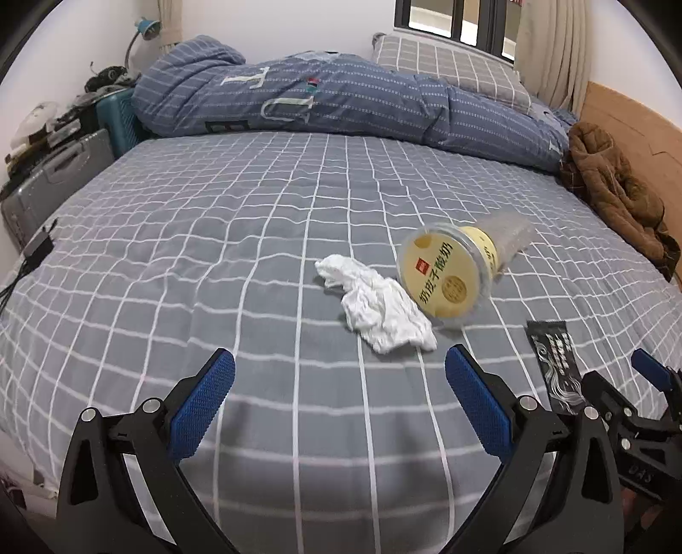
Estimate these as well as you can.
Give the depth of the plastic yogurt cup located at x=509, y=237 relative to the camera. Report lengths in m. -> 0.269
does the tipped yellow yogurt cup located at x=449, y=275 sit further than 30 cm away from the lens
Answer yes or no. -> no
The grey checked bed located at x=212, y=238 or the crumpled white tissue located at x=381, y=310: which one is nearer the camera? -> crumpled white tissue
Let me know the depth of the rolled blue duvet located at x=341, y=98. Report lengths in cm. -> 59.2
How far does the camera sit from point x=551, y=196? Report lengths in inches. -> 22.1
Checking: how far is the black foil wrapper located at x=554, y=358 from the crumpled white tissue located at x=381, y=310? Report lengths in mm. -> 186
